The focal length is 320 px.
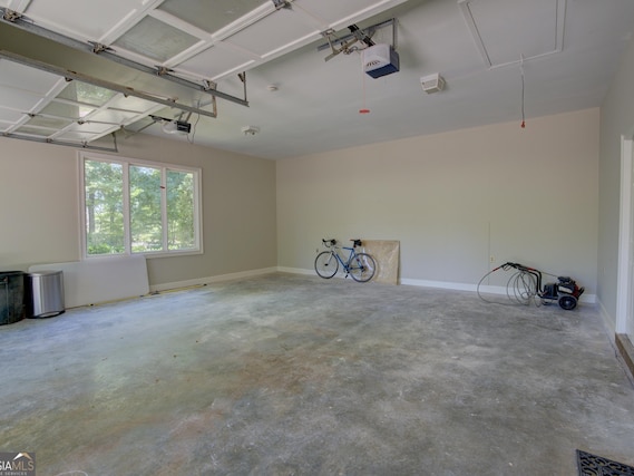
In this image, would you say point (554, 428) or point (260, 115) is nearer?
point (554, 428)

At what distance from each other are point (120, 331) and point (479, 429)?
3.84m

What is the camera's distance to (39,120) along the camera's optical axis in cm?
381

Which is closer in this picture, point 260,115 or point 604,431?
point 604,431

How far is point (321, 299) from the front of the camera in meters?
5.35

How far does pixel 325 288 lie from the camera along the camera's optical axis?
626 cm

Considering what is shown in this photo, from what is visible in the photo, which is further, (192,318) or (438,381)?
(192,318)

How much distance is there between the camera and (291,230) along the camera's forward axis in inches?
325

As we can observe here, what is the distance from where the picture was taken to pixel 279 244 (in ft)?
27.9

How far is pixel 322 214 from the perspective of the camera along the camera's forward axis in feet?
25.4

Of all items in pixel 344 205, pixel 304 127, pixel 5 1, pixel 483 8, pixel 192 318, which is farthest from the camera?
pixel 344 205

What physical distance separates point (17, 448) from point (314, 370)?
192 cm

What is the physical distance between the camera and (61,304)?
15.2 feet

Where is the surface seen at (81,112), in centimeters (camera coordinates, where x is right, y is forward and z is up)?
(-260, 358, 139)

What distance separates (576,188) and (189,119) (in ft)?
19.8

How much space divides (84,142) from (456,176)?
245 inches

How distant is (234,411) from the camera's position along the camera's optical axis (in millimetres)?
2175

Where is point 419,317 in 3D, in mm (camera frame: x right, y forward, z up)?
(1378, 4272, -1060)

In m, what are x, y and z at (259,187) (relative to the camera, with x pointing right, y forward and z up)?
(-1.44, 7.99, 1.25)

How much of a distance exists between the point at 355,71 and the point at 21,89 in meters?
3.15

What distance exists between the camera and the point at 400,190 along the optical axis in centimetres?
654

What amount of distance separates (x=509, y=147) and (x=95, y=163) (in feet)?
22.6

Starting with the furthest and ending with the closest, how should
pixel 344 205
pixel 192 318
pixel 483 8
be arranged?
pixel 344 205
pixel 192 318
pixel 483 8
